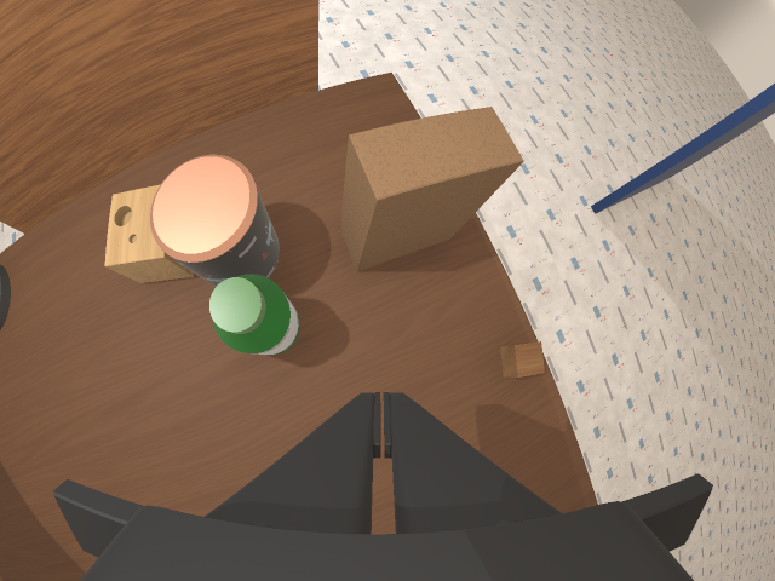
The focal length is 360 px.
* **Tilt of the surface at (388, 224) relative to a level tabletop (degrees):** 90
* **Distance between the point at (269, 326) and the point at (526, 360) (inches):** 8
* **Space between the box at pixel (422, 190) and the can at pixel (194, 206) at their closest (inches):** 2
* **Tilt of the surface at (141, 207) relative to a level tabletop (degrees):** 0
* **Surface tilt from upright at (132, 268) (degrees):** 1
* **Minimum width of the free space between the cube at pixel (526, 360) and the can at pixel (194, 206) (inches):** 8
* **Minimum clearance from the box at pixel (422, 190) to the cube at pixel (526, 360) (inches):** 4
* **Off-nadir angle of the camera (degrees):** 14
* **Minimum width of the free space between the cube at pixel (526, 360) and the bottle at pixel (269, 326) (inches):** 7
